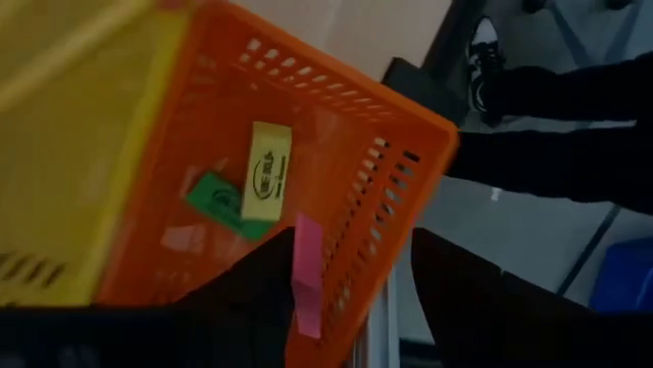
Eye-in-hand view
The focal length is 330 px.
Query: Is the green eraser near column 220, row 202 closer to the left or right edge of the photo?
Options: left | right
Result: left
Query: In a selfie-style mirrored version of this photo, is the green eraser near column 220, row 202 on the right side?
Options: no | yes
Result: yes
